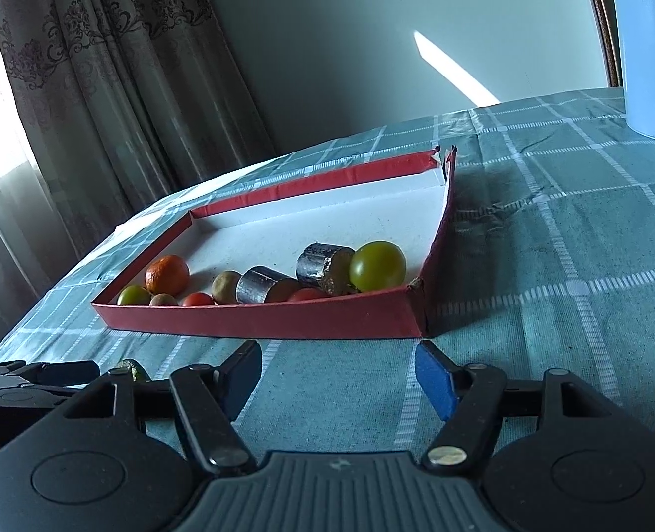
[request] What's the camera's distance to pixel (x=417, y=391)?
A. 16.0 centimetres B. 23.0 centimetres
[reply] A. 16.0 centimetres
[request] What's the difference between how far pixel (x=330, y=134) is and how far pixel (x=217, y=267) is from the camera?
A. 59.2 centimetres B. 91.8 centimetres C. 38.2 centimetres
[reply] B. 91.8 centimetres
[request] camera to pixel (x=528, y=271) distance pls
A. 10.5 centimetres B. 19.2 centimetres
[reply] B. 19.2 centimetres
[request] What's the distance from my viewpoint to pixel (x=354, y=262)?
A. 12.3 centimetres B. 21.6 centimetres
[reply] B. 21.6 centimetres
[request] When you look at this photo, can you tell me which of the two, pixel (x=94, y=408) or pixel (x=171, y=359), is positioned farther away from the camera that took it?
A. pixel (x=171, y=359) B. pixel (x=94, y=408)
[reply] A. pixel (x=171, y=359)
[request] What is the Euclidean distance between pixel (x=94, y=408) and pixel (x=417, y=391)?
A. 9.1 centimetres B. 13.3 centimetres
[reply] B. 13.3 centimetres
